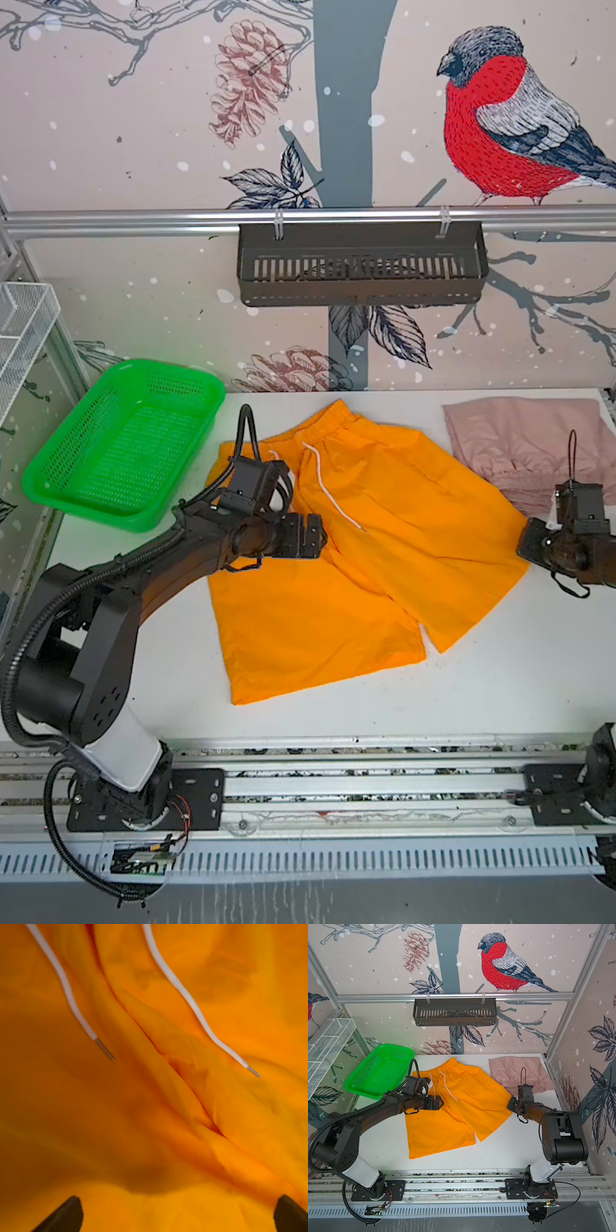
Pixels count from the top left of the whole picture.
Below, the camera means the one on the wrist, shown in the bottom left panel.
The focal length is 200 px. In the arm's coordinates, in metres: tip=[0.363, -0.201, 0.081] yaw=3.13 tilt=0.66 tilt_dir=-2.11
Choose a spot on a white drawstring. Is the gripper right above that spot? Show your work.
White drawstring: at (184, 994)
Spot straight below the gripper: (143, 1168)
Error right in the image ≈ 0.030 m
Error up in the image ≈ 0.134 m
Image right, in the arm's axes = (cos(yaw), sin(yaw)) = (cos(3.13), sin(3.13)) = (-1.000, 0.012)
Image up, in the arm's axes = (-sin(yaw), cos(yaw)) = (-0.012, -1.000)
Move = error right × image right + error up × image up = 0.030 × (-1.000, 0.012) + 0.134 × (-0.012, -1.000) = (-0.032, -0.134) m
Goal = tip + move = (0.363, -0.201) + (-0.032, -0.134) = (0.331, -0.335) m
Length of the move = √((-0.032)² + (-0.134)²) = 0.138 m
Lined up (within 0.02 m)? 0.138 ≥ 0.02, so no
